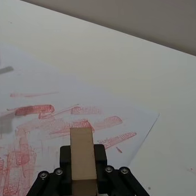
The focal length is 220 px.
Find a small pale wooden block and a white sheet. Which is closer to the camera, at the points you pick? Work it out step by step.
Small pale wooden block: pixel (82, 158), depth: about 15.1 cm
White sheet: pixel (82, 90), depth: about 25.9 cm
Depths: 15.1 < 25.9
Closer to the camera: small pale wooden block
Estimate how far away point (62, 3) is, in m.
0.418
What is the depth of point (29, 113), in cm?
23.3
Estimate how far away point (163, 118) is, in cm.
23.0
